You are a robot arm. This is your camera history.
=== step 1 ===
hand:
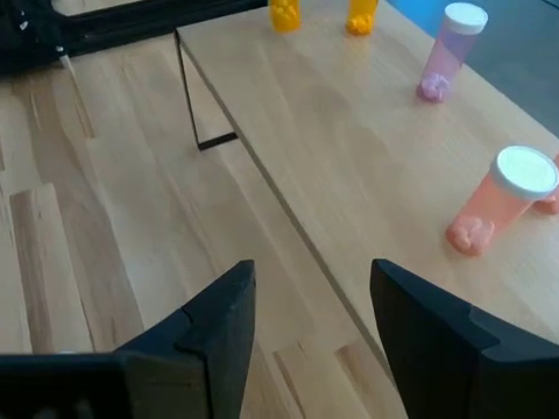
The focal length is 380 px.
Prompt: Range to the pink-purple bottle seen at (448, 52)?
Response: 248 mm

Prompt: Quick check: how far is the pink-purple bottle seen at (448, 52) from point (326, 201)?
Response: 133 mm

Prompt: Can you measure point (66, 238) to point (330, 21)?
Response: 324 mm

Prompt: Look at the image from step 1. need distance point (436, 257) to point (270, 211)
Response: 218 mm

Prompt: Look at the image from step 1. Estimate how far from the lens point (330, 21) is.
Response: 335 mm

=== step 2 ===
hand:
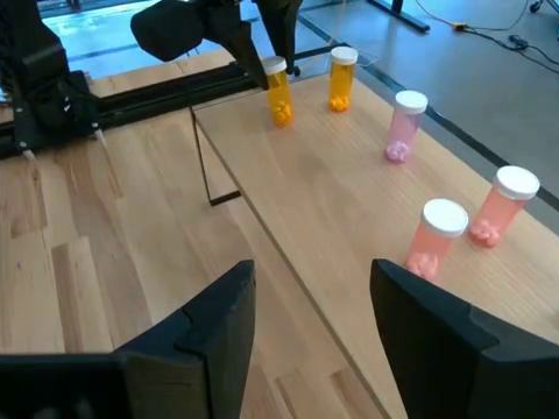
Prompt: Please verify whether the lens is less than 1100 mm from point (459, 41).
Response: No

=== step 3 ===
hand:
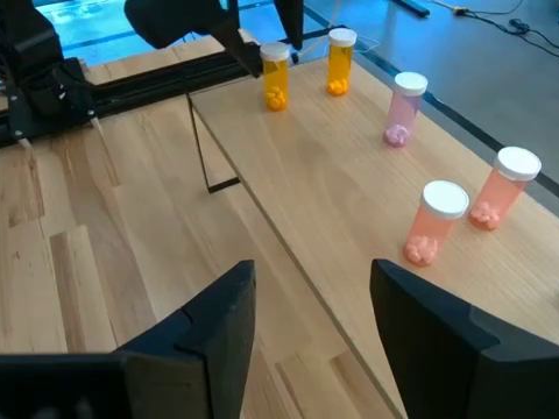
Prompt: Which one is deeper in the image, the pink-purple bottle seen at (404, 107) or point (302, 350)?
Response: Point (302, 350)

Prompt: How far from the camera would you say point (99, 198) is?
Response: 511 mm

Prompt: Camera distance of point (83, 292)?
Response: 418 mm

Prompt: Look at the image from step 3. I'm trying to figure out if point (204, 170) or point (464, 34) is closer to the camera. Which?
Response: Point (204, 170)

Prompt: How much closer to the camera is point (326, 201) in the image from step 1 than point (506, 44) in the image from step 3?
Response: 2241 mm

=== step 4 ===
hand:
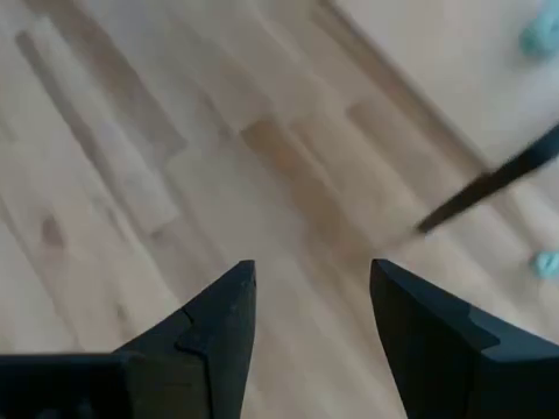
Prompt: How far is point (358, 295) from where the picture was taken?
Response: 321 mm

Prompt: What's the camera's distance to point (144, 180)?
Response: 357 mm

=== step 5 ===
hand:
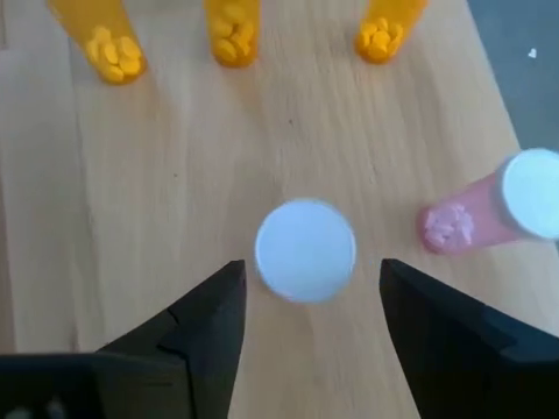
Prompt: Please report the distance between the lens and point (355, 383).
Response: 147 mm

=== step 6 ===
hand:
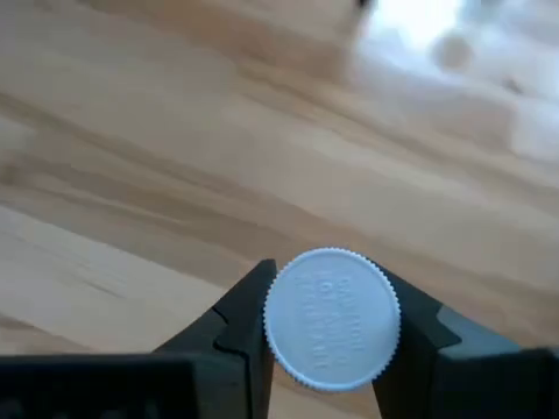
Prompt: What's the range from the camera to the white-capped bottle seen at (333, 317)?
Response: 72 mm

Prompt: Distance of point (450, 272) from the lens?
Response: 195 mm

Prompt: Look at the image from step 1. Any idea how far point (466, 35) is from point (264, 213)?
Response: 240 mm

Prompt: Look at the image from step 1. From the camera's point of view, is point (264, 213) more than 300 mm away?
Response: Yes

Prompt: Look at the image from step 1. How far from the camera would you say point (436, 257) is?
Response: 205 mm

